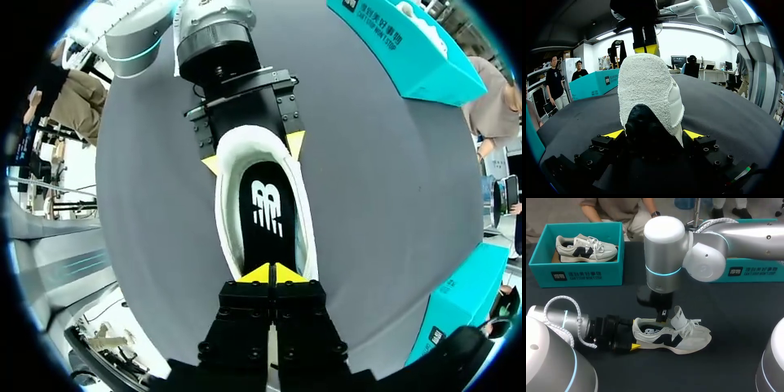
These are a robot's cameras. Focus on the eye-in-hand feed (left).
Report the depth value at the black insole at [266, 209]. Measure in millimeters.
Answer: 167mm.
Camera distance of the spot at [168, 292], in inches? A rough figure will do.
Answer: 9in.
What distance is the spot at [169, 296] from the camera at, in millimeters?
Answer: 220mm.
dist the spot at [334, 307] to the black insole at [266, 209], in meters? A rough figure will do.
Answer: 0.19m.
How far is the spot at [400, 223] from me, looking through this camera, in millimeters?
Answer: 210mm.
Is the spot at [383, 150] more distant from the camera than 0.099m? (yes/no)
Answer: Yes.
